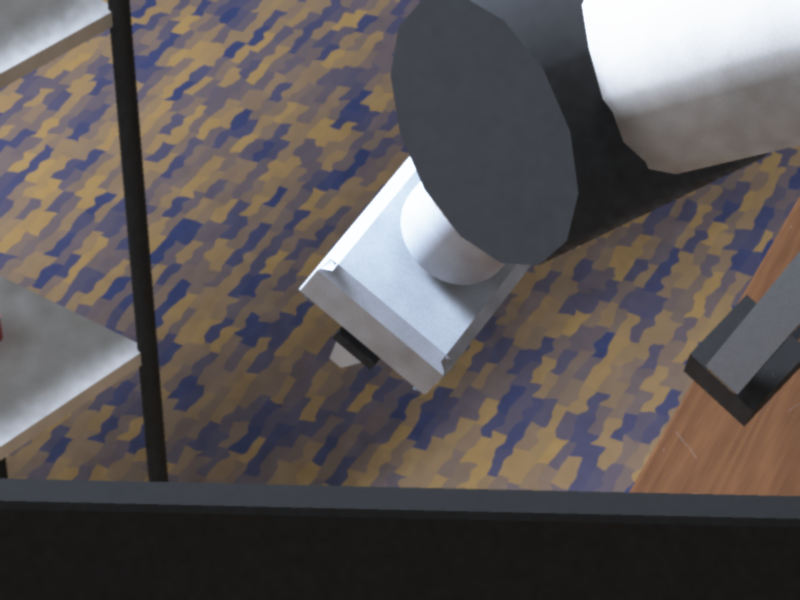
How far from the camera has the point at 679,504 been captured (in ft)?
1.541

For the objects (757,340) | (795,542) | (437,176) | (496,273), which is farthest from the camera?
(757,340)

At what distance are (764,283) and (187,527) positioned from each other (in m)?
0.938

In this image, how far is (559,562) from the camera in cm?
47.3

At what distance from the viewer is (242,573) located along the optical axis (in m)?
0.478

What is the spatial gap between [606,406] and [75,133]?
762 millimetres

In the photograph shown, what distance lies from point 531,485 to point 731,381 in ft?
4.717

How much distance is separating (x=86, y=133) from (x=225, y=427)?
1.878 ft

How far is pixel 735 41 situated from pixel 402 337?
237mm

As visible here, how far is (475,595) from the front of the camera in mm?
478

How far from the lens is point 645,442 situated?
2645 mm

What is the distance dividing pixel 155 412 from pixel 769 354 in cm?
116.7

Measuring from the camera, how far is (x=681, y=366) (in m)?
2.743

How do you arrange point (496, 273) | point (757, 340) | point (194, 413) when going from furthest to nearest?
point (194, 413) → point (757, 340) → point (496, 273)

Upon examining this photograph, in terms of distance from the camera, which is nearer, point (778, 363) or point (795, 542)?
point (795, 542)

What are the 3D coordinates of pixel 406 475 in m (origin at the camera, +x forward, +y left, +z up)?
(2.609, -0.006, -0.163)

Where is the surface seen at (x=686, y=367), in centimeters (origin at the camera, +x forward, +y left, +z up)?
(120.0, -12.2, -2.9)

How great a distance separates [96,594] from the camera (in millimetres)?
483

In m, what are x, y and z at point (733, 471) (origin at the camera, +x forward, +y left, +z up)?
(1.262, -0.150, -0.077)

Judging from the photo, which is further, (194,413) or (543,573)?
(194,413)

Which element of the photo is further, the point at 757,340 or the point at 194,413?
the point at 194,413

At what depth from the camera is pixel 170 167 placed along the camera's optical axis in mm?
3061

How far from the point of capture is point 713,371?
3.825 ft
